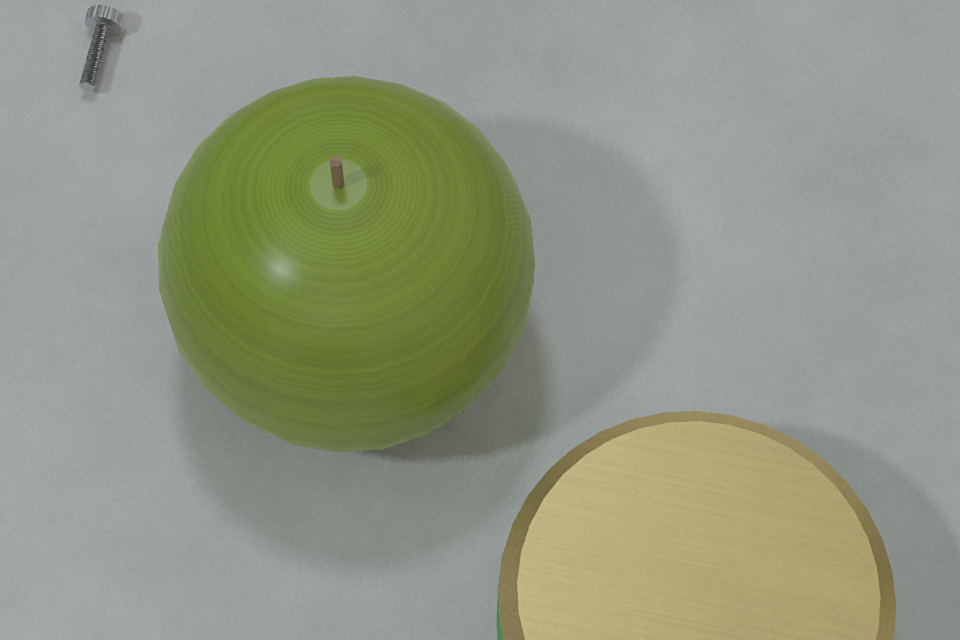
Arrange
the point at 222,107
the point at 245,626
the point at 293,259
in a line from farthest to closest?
the point at 222,107, the point at 245,626, the point at 293,259

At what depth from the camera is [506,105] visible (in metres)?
0.588

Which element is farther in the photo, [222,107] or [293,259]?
[222,107]

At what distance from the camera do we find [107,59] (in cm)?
59.3

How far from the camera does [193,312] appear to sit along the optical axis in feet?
1.649

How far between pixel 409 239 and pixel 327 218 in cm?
1.8

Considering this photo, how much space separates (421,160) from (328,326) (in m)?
0.041

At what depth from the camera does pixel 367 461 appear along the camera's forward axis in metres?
0.550

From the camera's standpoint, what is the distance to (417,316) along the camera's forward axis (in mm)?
492

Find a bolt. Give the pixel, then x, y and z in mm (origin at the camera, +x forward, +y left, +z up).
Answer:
[102,30], at (589, 94, 72)

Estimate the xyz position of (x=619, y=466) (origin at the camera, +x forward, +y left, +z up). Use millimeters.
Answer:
(512, -30, -32)

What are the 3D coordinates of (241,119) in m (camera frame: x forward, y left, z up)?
(0.511, 0.052, 0.043)

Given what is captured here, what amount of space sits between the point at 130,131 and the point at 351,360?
0.124 meters

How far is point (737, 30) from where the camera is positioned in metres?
0.597

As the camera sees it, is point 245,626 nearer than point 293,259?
No

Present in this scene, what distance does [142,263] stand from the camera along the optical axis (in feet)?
1.871

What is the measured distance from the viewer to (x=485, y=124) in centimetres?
58.6

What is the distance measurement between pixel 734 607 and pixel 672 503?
0.026 metres
